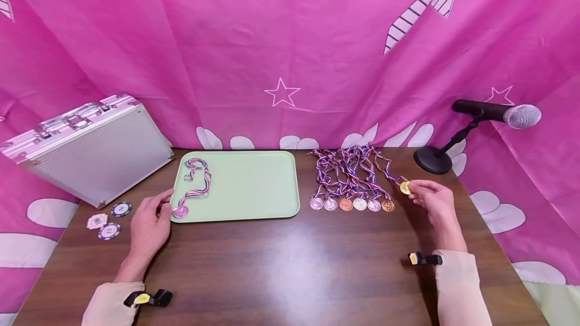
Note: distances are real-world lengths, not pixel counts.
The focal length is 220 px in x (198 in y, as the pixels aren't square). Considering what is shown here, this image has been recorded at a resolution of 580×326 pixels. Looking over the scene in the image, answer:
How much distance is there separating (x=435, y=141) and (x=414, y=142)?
0.068 metres

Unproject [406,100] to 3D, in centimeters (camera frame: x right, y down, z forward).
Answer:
(27.4, -17.7, 56.5)

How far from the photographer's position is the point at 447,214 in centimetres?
46.0

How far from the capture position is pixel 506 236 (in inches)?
21.33

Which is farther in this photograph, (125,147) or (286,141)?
(286,141)

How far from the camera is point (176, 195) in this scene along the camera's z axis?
1.745ft

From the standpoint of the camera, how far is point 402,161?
28.60 inches

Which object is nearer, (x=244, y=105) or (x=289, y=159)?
(x=244, y=105)

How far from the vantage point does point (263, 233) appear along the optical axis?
1.665 feet

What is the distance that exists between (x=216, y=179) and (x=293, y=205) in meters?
0.215

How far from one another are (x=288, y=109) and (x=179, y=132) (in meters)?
0.297

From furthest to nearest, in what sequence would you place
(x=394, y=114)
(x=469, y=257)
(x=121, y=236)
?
1. (x=394, y=114)
2. (x=121, y=236)
3. (x=469, y=257)

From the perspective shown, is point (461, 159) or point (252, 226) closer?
point (252, 226)

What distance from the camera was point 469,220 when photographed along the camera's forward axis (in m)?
0.591

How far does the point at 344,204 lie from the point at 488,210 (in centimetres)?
38.4

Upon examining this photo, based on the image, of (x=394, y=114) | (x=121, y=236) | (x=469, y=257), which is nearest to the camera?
(x=469, y=257)

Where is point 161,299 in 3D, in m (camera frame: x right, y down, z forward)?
(-0.245, 0.268, 0.393)

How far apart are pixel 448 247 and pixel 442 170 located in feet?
1.052

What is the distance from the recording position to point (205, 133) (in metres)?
0.563

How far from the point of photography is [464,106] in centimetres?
57.8

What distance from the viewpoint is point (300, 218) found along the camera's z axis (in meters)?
0.544

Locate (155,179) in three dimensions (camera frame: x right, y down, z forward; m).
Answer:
(-0.377, 0.048, 0.578)

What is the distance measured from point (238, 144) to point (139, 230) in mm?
320
